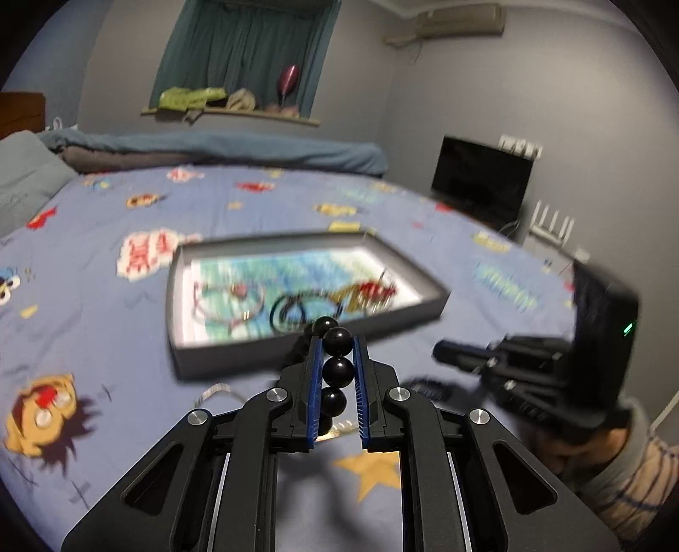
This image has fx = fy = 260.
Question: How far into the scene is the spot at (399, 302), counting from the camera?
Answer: 32.0 cm

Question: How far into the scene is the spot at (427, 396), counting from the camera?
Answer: 19.7 cm

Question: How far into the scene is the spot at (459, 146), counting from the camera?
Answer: 150.1 cm

